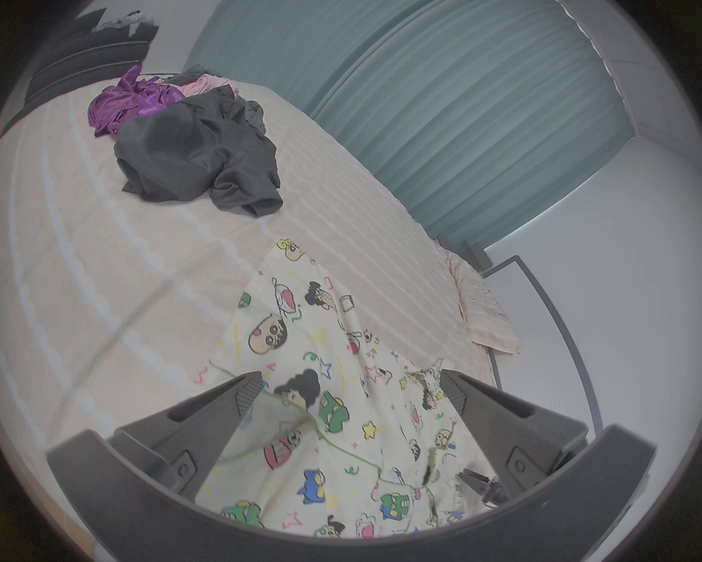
Point (363, 442) has a depth from the camera of 19.2 centimeters.
Checking point (478, 253) against point (304, 238), the farther from the camera turns out to be point (478, 253).
From the look of it, point (381, 397) is 25.9 centimeters from the camera.
Checking point (335, 129) against point (396, 370), the one with less depth is point (396, 370).
From the lens, point (354, 214) is about 53.6 centimeters away.
The actual distance between point (381, 397) and point (396, 370) is close to 6.9 centimeters.
Point (335, 129) lies at a distance from point (354, 214) of about 106.1 centimeters.
The real-world distance between point (478, 253) and point (363, 442) is approximately 165.6 centimeters.
